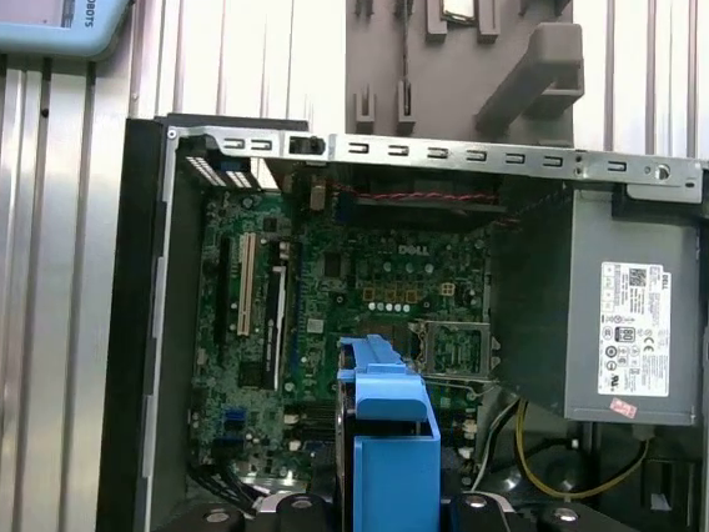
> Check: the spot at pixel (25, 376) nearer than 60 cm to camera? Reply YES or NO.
YES
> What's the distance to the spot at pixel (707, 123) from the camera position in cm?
~47.1 cm
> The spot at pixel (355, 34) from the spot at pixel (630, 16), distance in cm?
~26.4 cm
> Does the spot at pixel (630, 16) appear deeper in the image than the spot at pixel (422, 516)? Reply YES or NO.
YES
